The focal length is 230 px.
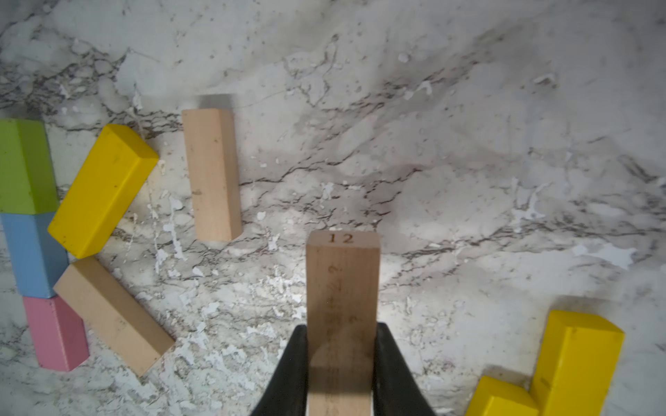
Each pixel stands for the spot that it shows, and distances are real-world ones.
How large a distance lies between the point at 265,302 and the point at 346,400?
102 mm

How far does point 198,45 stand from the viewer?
143mm

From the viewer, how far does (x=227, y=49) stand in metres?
0.141

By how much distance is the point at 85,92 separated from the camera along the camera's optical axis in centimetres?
15.7

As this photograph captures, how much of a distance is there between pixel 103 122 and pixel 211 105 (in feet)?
0.267

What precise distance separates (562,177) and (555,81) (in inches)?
1.92

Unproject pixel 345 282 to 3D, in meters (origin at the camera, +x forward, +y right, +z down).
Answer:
(0.075, 0.004, 0.023)

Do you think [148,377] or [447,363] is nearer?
[447,363]

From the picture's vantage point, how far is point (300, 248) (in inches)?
6.24

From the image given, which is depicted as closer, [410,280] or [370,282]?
[370,282]

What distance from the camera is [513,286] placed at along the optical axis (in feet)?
0.478

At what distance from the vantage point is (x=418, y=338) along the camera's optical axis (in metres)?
0.159

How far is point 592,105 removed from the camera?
12.5 cm

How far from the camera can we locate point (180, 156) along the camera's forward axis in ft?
0.518

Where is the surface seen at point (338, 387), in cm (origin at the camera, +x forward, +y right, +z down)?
(8.2, 0.1, 6.0)

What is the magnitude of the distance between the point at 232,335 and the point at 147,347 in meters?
0.062

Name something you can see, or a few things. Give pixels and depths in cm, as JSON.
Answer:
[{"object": "wooden block", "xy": [342, 281], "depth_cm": 7.5}, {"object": "yellow blocks", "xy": [577, 360], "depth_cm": 13.4}]

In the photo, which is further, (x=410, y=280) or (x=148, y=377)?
(x=148, y=377)
